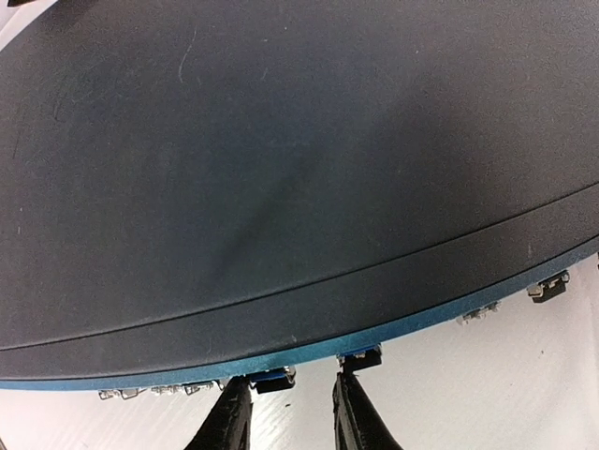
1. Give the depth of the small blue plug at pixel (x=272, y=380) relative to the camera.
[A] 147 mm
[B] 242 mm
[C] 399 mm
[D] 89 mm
D
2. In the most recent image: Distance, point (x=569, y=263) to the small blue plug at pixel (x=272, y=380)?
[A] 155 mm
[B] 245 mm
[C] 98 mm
C
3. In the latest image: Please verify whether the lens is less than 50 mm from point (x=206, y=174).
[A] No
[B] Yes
A
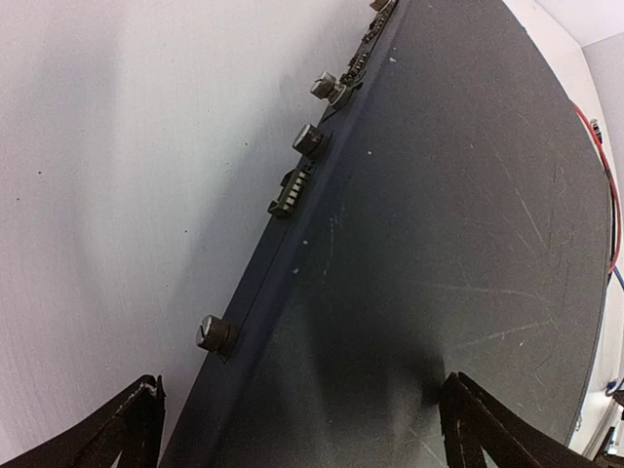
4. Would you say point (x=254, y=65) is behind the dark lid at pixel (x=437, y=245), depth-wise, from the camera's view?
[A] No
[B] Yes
B
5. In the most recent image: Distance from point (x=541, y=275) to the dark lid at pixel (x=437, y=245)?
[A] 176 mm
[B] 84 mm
B
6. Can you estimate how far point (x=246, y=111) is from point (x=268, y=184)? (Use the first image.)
28 mm
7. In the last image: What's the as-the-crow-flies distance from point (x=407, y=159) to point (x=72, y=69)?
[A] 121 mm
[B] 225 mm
A
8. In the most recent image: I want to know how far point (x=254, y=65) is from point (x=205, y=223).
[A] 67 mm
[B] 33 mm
A
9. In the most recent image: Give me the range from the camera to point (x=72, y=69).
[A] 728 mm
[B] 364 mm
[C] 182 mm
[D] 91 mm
D
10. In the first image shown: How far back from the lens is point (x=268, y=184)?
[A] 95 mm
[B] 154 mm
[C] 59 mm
A
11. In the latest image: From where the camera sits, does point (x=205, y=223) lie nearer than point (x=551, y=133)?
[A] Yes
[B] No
A
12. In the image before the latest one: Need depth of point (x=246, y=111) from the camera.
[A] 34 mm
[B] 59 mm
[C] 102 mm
C
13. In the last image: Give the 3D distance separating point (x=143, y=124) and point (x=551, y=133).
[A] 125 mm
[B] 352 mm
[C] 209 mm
C
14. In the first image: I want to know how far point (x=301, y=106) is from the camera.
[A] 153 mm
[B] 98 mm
B
